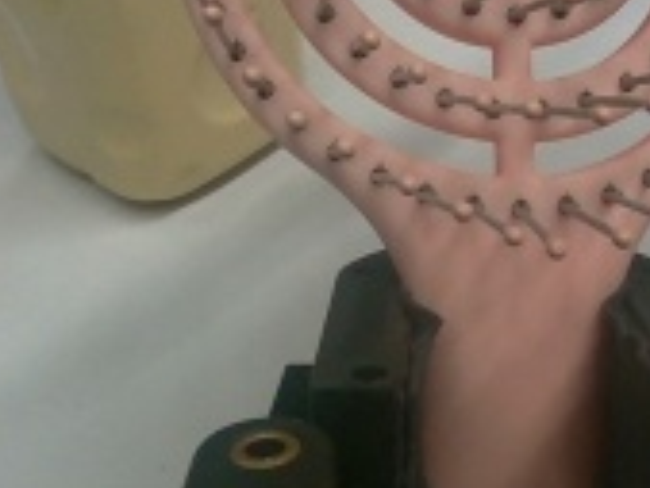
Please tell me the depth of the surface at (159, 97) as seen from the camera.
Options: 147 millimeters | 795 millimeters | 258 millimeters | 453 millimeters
258 millimeters
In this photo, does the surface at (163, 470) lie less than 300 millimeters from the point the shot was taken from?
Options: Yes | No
Yes
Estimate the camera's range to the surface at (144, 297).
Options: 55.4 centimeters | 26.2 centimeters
26.2 centimeters
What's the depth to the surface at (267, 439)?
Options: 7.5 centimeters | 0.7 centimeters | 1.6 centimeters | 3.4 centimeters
7.5 centimeters
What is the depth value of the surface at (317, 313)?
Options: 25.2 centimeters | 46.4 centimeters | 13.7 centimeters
25.2 centimeters
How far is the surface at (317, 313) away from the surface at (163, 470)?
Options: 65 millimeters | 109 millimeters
65 millimeters
